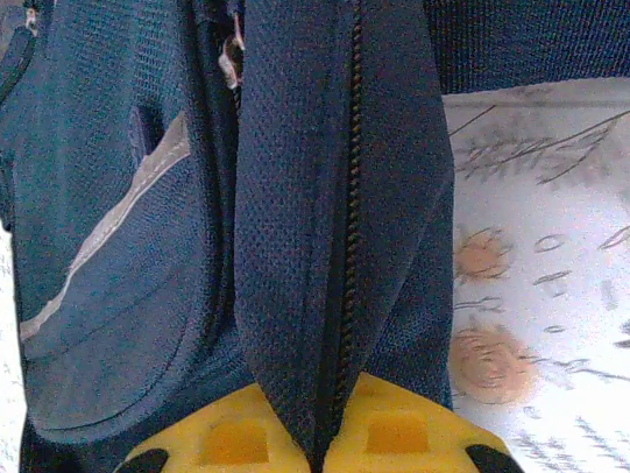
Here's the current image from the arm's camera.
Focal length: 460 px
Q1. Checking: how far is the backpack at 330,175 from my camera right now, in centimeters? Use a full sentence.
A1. Measured from the camera, the backpack at 330,175 is 7.2 cm away.

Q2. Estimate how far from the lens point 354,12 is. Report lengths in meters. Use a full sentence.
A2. Point 354,12 is at a depth of 0.073 m.

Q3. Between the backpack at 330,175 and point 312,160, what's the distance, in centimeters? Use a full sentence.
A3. The 3D distance between the backpack at 330,175 and point 312,160 comes to 0.4 cm.

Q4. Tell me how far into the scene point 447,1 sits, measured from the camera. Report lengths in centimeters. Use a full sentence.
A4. Relative to the camera, point 447,1 sits at a depth of 12.6 cm.

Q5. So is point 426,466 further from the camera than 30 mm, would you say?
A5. yep

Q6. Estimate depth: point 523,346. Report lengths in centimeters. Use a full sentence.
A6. Point 523,346 appears at a camera distance of 15.2 cm.

